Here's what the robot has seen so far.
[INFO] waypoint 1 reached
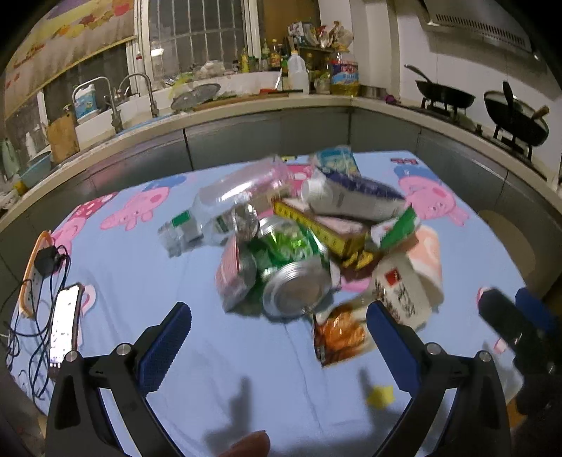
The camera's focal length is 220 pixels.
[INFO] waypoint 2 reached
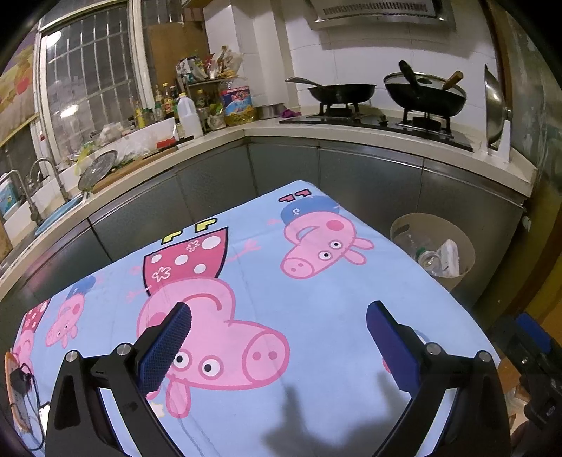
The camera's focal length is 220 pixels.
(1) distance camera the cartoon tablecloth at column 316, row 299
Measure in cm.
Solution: 29.6 cm
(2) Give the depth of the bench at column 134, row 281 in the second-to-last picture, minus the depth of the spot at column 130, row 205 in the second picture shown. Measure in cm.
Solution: -38.9 cm
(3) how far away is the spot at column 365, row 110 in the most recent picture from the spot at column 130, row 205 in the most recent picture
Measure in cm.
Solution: 118.9 cm
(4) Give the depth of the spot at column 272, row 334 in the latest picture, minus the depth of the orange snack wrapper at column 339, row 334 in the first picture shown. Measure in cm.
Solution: 8.3 cm
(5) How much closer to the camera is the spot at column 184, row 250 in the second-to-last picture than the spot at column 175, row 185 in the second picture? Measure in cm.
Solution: 47.0 cm
